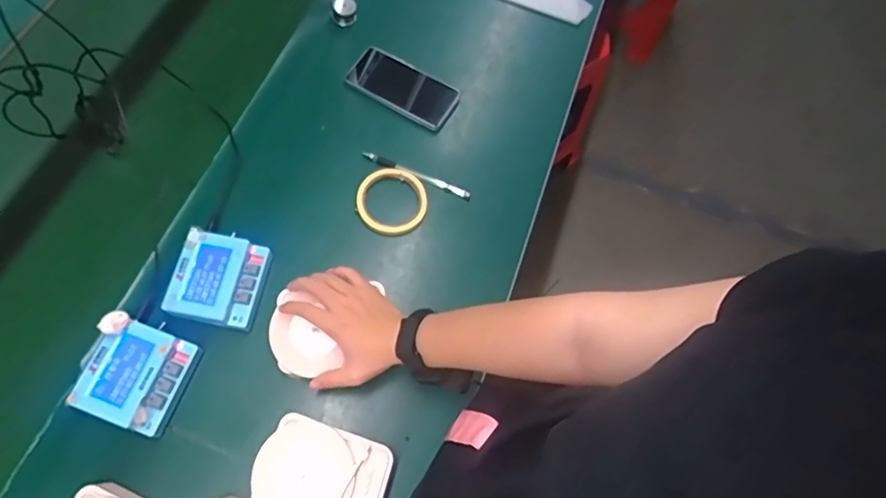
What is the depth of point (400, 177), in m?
0.701
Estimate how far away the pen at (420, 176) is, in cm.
72.5
